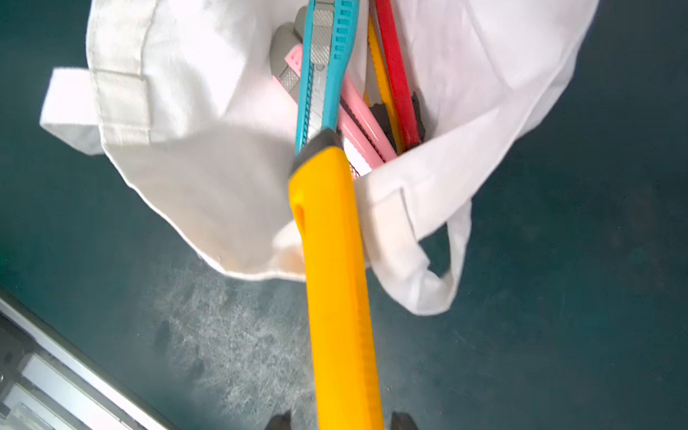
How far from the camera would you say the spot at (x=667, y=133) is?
31.2 centimetres
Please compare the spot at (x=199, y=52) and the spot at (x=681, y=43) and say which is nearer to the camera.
the spot at (x=199, y=52)
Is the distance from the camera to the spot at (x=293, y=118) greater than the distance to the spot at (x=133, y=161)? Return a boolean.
true
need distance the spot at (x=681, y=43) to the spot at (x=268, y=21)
33.1 centimetres
